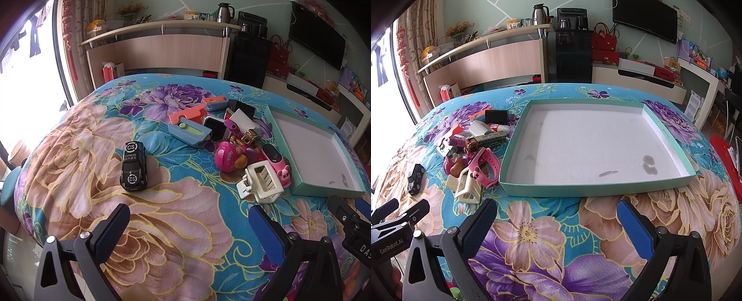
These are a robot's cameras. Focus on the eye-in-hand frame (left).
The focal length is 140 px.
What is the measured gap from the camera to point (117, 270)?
10.4cm

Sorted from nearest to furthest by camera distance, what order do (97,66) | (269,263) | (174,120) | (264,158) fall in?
(269,263) < (264,158) < (174,120) < (97,66)

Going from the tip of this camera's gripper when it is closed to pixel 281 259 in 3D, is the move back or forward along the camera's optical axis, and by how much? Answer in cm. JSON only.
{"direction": "back", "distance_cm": 7.9}

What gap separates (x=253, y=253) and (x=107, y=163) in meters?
0.227

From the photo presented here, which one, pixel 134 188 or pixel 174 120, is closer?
pixel 134 188

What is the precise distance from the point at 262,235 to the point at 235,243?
6.1 centimetres

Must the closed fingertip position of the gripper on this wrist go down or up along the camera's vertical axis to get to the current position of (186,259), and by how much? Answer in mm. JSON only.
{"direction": "down", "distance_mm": 62}

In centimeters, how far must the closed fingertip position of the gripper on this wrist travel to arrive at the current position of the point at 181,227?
3.6

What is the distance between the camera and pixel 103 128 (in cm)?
23.6

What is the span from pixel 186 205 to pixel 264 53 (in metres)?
1.401

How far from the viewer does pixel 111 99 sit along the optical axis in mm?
314

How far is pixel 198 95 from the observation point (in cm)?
34.6

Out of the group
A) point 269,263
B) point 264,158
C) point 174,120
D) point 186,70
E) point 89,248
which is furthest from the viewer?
point 186,70

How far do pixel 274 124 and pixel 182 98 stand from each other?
0.727 feet

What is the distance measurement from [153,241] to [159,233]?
1.1cm

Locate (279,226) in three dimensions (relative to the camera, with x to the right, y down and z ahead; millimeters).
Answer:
(60, 42, 72)

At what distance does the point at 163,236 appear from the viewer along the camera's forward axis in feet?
0.439

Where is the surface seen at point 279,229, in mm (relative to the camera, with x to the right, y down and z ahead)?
(58, 42, 69)

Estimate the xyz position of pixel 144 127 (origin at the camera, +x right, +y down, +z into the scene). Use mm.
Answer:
(-77, -64, 241)

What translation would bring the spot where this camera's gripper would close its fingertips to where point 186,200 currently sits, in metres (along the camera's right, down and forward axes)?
(-0.002, 0.008, 0.031)

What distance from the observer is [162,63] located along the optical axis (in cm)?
125.7

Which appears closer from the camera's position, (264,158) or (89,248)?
(89,248)

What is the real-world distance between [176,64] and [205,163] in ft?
4.929

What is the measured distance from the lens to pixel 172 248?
0.126 m

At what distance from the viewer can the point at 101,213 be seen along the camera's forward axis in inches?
5.67

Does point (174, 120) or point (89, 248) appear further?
point (174, 120)

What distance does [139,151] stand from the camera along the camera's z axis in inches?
6.89
